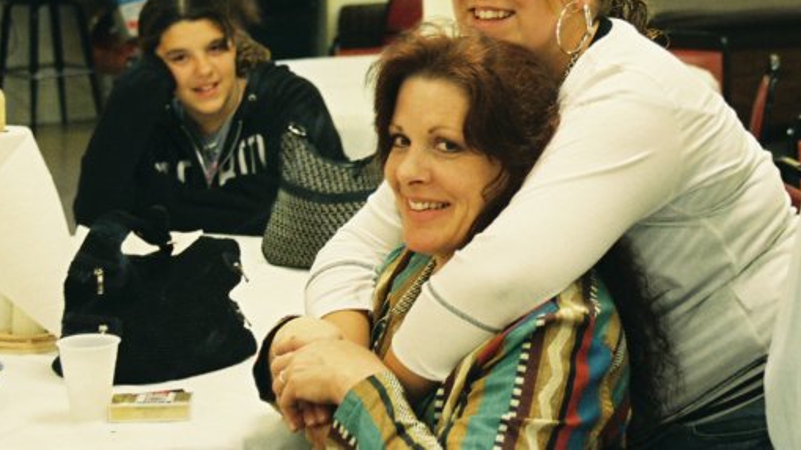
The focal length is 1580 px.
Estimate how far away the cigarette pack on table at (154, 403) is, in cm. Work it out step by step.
Opposite edges: (109, 405), (191, 405)
Physical span ≈ 11.5 cm
Span in pixels = 191 − 109 = 82 px
Depth = focal length × physical span / span in pixels = 1580 × 11.5 / 82 = 221.6 cm
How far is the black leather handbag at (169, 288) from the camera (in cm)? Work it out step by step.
Opposite edges: (62, 334), (253, 334)
Physical span ≈ 29.1 cm
Span in pixels = 253 − 62 = 191 px
Depth = focal length × physical span / span in pixels = 1580 × 29.1 / 191 = 240.7 cm
